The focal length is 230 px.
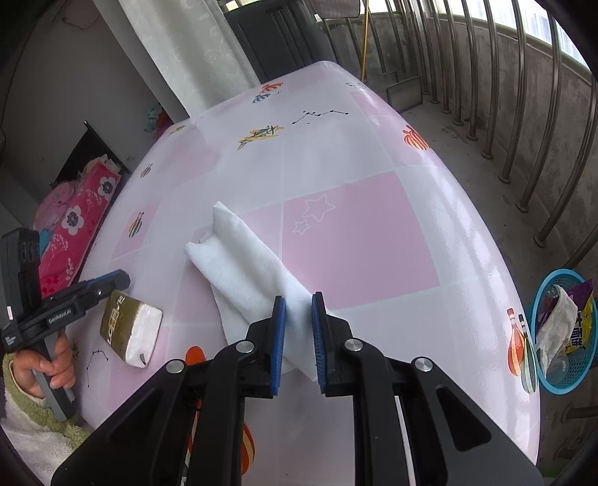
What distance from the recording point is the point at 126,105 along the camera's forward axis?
1254mm

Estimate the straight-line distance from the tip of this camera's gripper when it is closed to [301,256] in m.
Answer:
0.036

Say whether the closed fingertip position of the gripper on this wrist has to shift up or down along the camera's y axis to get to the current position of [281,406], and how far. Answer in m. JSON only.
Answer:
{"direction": "down", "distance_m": 0.047}

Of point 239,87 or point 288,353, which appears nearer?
point 288,353

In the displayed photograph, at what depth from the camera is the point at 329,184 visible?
0.178m

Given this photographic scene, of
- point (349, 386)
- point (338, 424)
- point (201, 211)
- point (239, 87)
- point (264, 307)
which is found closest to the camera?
point (349, 386)

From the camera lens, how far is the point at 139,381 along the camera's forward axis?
0.134 metres

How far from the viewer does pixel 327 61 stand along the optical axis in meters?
0.473

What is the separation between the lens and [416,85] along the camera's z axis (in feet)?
3.181

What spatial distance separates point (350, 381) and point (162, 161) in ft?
1.708

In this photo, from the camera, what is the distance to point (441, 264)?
0.110 m

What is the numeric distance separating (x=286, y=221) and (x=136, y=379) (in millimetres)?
189

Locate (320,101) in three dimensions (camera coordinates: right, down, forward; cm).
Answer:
(3.4, -21.0, 28.6)

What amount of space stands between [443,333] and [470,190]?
2.690 ft

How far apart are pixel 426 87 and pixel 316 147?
1.485 meters

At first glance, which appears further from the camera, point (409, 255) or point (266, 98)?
point (266, 98)

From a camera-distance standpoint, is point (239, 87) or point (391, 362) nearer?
point (391, 362)

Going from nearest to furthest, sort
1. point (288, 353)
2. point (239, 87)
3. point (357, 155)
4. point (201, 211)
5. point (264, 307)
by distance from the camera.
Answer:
point (288, 353) < point (264, 307) < point (357, 155) < point (201, 211) < point (239, 87)

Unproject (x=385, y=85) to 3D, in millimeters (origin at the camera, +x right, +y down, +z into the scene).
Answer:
(503, -916, 1003)

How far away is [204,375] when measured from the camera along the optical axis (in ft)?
0.214

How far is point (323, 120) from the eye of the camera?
0.805 feet

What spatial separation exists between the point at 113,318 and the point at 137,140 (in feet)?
7.217

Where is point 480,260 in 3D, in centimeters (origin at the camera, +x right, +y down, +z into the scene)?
(10.6, 0.8, 10.2)

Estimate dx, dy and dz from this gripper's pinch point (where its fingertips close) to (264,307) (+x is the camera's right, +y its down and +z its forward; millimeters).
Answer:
(-21, 0, 4)

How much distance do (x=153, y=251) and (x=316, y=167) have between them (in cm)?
19.8

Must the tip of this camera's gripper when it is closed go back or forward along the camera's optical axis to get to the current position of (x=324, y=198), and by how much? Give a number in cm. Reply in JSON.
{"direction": "forward", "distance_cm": 4.1}

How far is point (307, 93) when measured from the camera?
1.082ft
